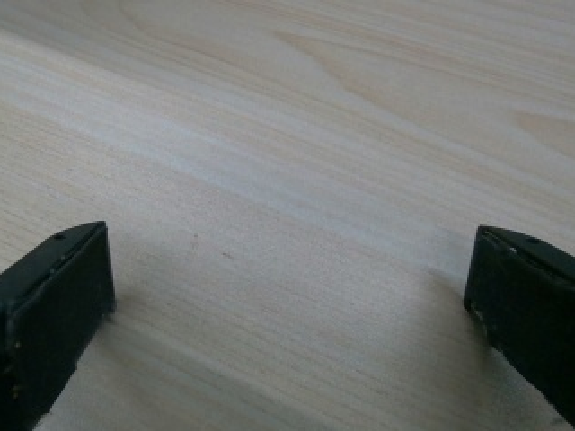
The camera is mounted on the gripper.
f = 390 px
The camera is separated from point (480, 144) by 5.1 inches.
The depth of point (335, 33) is 5.9 inches.
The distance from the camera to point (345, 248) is 4.3 inches.
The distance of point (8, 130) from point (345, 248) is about 4.4 inches.
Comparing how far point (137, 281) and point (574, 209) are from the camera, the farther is point (574, 209).
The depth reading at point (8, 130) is 4.6 inches.
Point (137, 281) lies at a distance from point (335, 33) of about 4.5 inches.
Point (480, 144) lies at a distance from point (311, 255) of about 2.7 inches.
